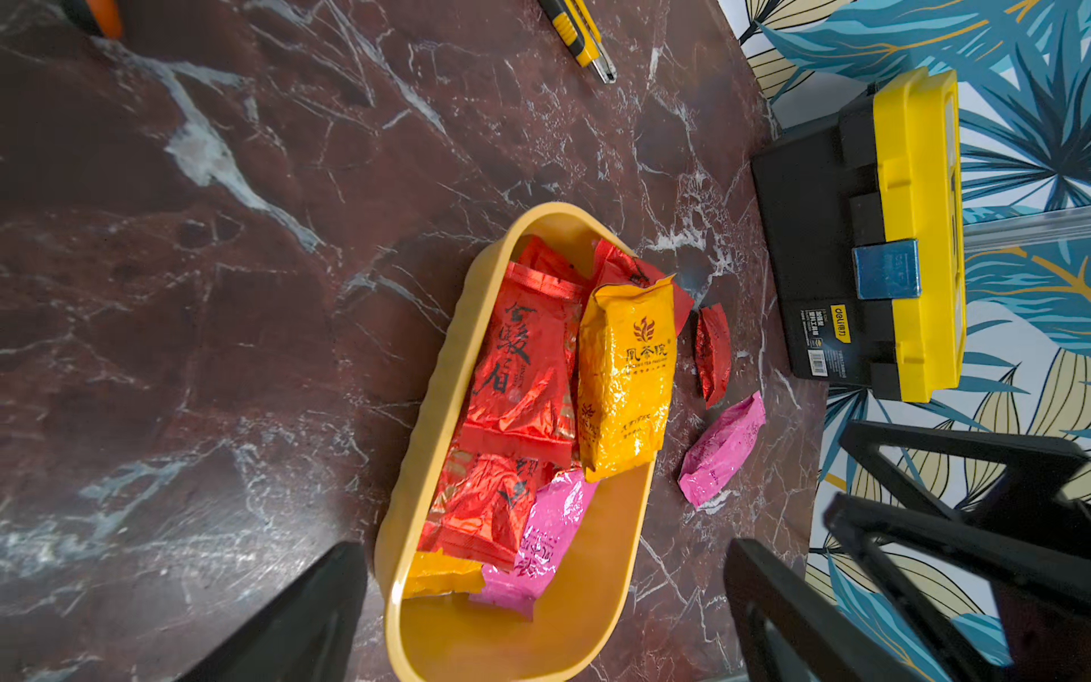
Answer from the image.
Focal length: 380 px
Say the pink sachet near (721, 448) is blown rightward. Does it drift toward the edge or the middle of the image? the edge
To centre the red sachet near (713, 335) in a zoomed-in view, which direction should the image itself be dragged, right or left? left
